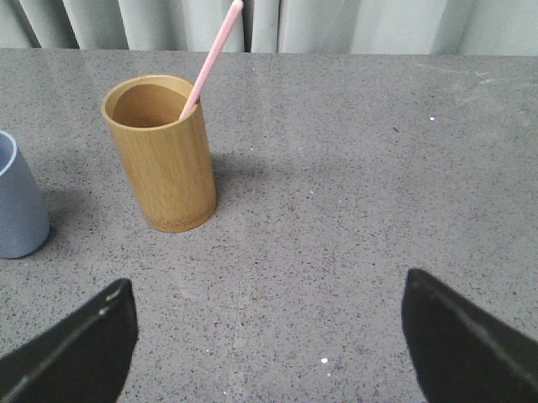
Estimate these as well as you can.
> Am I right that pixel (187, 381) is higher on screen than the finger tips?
No.
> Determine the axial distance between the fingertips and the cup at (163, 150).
About 22.0 centimetres, forward only.
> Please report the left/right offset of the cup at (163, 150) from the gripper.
That's 8.6 centimetres to the left.
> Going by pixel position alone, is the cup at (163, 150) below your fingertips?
No.
